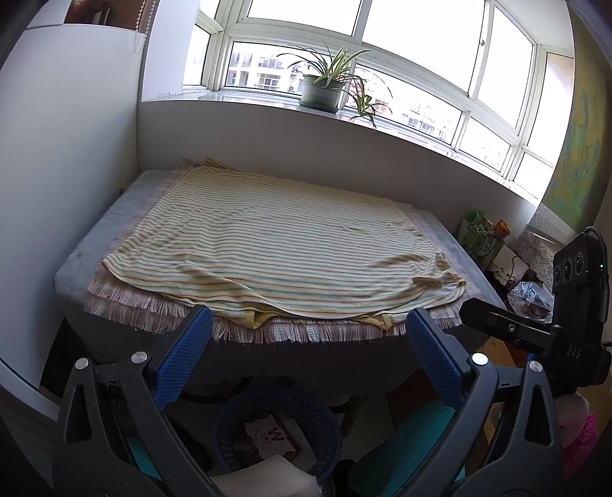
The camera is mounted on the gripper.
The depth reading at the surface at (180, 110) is 0.467 m.
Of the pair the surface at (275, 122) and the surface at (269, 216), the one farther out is the surface at (275, 122).
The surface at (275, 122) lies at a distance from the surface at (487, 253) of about 0.876 m.
